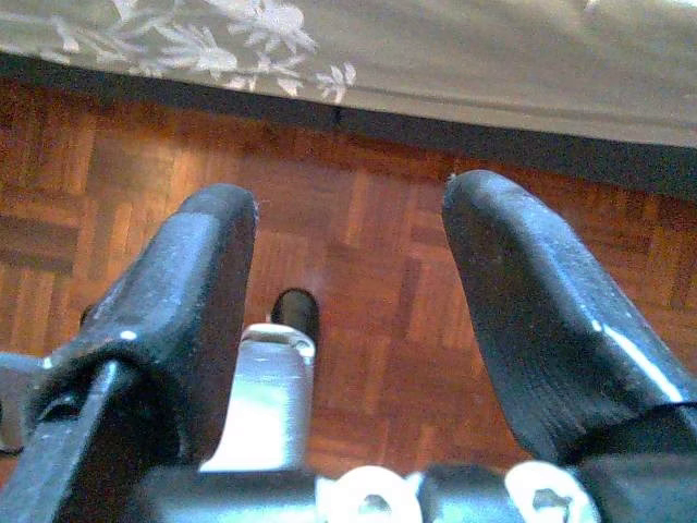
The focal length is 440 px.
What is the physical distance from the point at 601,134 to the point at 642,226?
1.151ft

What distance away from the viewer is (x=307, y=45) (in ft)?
1.163

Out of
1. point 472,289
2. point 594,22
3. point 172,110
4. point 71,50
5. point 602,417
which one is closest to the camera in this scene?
point 602,417

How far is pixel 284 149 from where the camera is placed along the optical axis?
2.158 feet

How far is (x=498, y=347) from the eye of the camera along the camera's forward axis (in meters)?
0.075

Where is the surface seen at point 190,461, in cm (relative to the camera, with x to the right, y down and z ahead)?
(-2.4, 3.1, 6.5)

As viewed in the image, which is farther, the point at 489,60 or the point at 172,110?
the point at 172,110

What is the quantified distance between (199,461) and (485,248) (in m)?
0.059

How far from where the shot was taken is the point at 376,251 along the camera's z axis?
2.204 feet

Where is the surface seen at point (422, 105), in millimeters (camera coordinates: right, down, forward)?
(66, -143, 407)

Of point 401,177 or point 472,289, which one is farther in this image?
point 401,177

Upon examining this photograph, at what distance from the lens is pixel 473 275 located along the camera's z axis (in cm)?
8.6

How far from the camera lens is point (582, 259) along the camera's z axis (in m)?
0.063

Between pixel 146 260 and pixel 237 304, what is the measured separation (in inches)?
0.80

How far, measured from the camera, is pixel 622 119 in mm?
387

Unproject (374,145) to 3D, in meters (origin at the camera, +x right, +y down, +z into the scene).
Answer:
(0.034, -0.170, 0.660)

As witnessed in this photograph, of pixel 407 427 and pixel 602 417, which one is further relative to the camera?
pixel 407 427

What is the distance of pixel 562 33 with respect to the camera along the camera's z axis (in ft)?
0.963

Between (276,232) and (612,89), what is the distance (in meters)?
0.466

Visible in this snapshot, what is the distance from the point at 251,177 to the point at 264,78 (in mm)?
256

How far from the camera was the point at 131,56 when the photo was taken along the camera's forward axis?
1.328 ft

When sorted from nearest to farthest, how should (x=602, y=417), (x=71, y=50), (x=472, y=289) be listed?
(x=602, y=417), (x=472, y=289), (x=71, y=50)

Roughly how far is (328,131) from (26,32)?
369 millimetres
